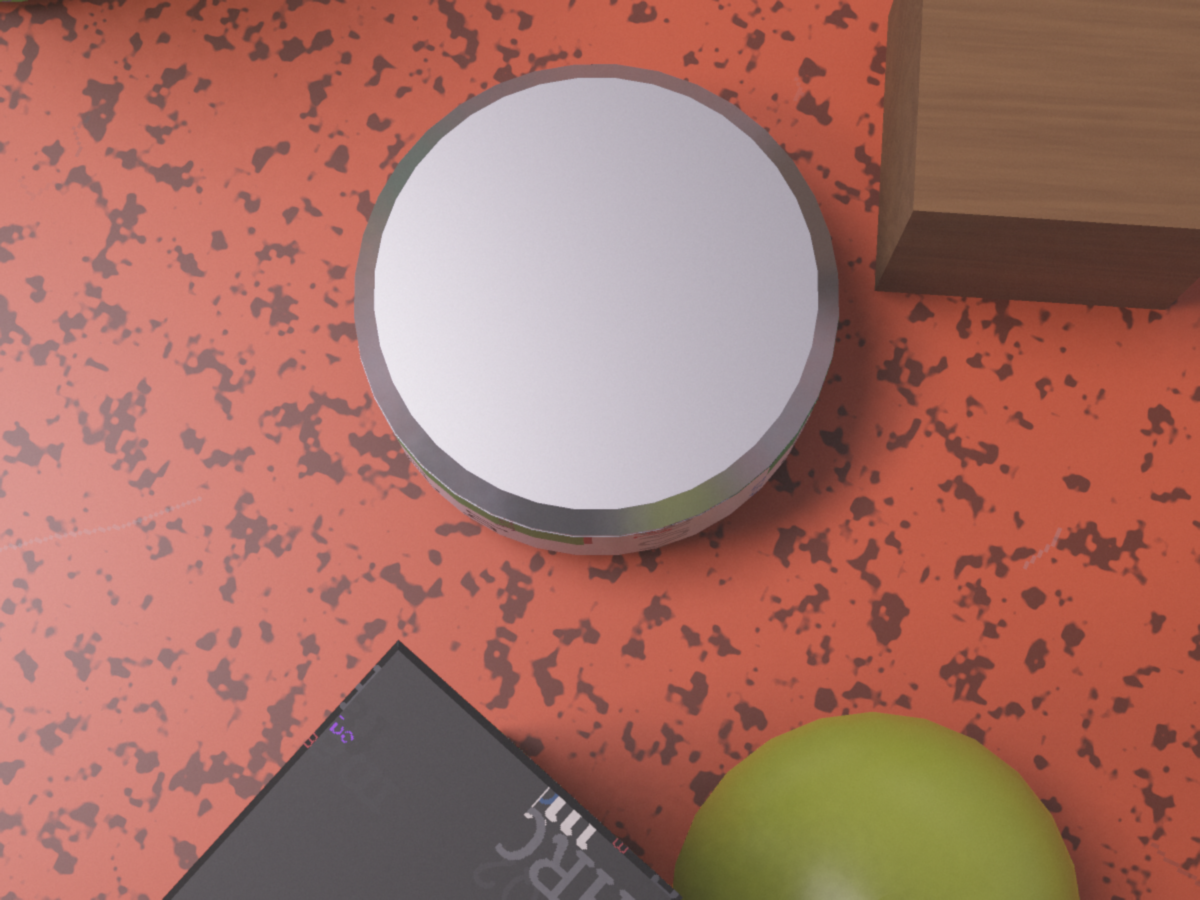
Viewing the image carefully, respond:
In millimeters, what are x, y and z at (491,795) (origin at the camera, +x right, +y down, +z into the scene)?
(-11, 34, 214)

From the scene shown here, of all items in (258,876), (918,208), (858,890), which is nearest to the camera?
(258,876)

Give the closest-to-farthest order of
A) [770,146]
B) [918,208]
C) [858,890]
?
1. [858,890]
2. [918,208]
3. [770,146]

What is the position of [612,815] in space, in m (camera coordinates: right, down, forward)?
(0.002, 0.066, 0.400)

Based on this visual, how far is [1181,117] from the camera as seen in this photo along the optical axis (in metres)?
0.365

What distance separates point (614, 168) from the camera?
38.5 centimetres

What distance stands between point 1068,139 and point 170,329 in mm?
169

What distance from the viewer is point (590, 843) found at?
0.213 metres

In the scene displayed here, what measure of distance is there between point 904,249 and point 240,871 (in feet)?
0.686

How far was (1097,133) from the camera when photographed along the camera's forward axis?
365mm

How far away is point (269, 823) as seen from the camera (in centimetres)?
21.3

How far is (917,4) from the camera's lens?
0.377 m

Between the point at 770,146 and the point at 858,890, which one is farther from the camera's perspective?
the point at 770,146

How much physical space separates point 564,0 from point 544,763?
14.7 cm

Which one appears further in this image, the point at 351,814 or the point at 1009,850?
the point at 1009,850

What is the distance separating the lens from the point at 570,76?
0.388 meters

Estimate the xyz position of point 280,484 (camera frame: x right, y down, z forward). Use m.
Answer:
(-0.060, 0.006, 0.411)

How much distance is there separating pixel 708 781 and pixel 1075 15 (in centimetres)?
15.0

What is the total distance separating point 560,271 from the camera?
382 mm

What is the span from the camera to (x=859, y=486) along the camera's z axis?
41.0cm

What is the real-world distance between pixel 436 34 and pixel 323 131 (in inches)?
1.14

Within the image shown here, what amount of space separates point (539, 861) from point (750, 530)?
0.659ft
